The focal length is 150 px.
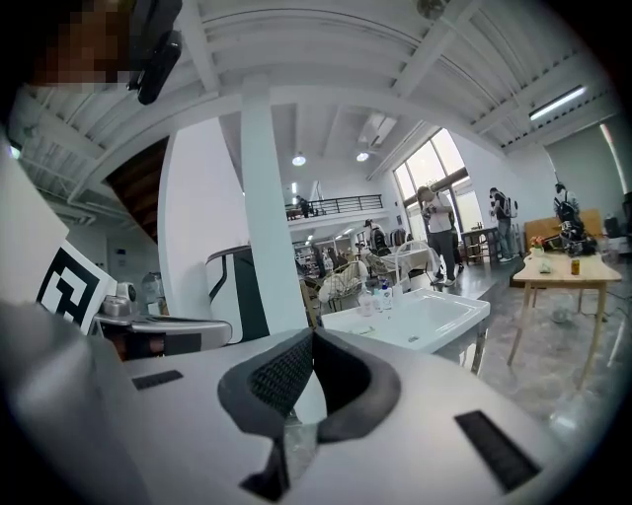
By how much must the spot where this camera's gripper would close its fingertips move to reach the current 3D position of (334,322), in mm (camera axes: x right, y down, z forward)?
(110, 287, 621)

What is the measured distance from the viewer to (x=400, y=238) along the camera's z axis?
5.491 meters

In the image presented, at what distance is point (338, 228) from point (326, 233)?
0.560 metres

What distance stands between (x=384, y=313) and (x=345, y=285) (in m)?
0.574

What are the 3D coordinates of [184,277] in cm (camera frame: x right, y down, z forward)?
(-99.3, 16.5, 92.2)

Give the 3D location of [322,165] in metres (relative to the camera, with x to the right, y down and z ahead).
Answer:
(0.342, -3.835, 5.721)

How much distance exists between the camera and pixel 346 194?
610.4 cm

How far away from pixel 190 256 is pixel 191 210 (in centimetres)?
46.0

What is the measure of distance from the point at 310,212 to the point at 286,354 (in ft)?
21.222

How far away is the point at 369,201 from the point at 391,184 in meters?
1.230

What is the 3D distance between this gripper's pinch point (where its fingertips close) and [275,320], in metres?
0.687

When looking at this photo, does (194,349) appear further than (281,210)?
No

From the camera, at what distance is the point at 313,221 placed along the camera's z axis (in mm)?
6197

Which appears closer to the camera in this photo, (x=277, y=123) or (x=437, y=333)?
(x=437, y=333)

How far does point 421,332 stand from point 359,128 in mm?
5885

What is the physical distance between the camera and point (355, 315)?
76.1cm

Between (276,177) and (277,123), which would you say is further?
(277,123)

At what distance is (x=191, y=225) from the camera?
1.115 meters

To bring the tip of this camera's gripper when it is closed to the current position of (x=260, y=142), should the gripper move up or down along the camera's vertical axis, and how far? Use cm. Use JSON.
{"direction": "up", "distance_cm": 72.7}

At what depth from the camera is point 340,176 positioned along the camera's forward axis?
5.942 meters

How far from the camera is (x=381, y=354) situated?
0.066 metres

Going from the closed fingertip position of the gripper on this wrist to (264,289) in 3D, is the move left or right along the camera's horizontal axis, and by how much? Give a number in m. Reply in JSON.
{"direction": "left", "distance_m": 0.240}

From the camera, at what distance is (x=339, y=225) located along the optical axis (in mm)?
6317

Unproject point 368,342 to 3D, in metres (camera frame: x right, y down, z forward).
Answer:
(0.033, 0.053, 0.081)

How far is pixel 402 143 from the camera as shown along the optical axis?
399.5 cm

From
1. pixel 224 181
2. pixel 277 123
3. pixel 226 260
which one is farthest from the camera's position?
pixel 277 123

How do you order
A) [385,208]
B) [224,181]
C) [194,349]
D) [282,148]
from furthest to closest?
[385,208], [282,148], [224,181], [194,349]
